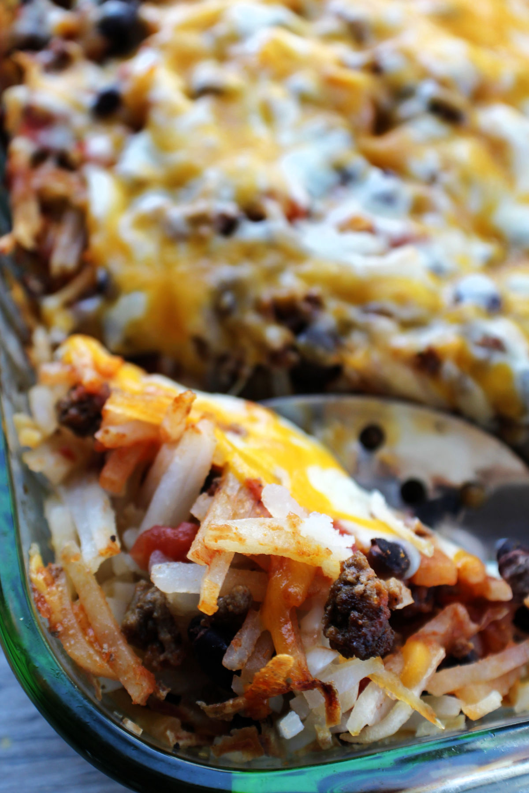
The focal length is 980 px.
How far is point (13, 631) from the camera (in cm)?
15.5
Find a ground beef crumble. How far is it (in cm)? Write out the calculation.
Location: (359, 612)
Opposite edges: (354, 553), (363, 660)
Size in the image = sqrt((363 - 354)**2 + (660 - 553)**2) = 107 px
True size ~ 1.7 cm
Depth = focal length * true size / size in the image = 980 * 1.7 / 107 = 15.6 cm
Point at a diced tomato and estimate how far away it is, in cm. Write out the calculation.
Location: (164, 542)
Opposite edges: (130, 554), (197, 530)
Size in the image = sqrt((197 - 130)**2 + (554 - 530)**2) = 71 px
True size ~ 1.2 cm
Depth = focal length * true size / size in the image = 980 * 1.2 / 71 = 16.6 cm
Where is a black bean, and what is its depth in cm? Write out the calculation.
Location: (212, 655)
Opposite edges: (201, 627), (229, 690)
Size in the image = sqrt((229 - 201)**2 + (690 - 627)**2) = 69 px
True size ~ 1.1 cm
Depth = focal length * true size / size in the image = 980 * 1.1 / 69 = 15.6 cm
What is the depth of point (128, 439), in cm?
17.8
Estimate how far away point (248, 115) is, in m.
0.241
